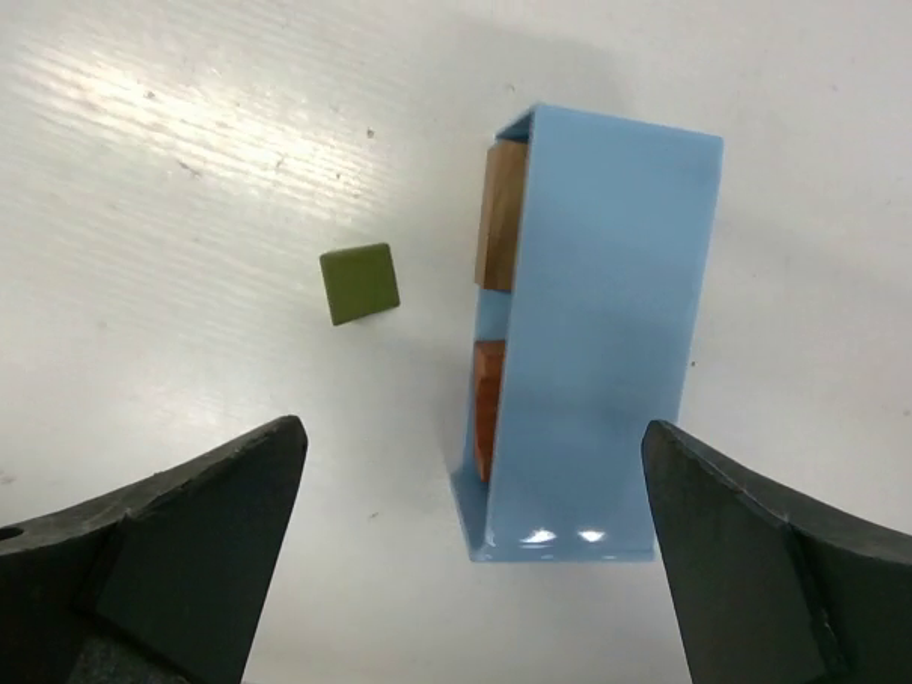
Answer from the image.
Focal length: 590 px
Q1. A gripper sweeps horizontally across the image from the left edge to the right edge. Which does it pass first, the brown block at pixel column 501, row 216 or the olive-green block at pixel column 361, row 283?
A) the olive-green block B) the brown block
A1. A

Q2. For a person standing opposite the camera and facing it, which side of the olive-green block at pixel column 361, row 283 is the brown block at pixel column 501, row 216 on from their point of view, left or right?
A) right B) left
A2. B

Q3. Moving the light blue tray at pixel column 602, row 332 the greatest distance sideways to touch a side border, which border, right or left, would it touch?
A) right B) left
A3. B

